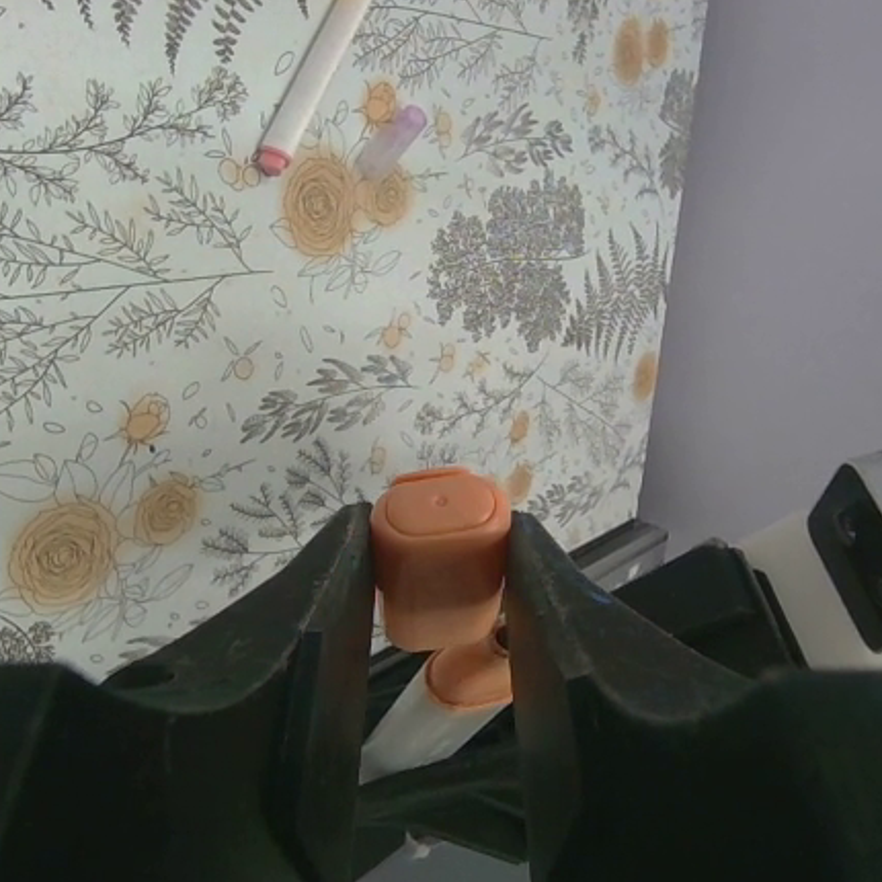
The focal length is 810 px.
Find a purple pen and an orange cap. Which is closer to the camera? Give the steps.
Purple pen: at (376, 158), depth ≈ 35.3 cm
Orange cap: at (442, 526), depth ≈ 13.5 cm
Compare the depths: 13.5 < 35.3
Closer: orange cap
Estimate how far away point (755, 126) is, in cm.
61.8
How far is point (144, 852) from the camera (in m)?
0.044
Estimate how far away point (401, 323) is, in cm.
39.8
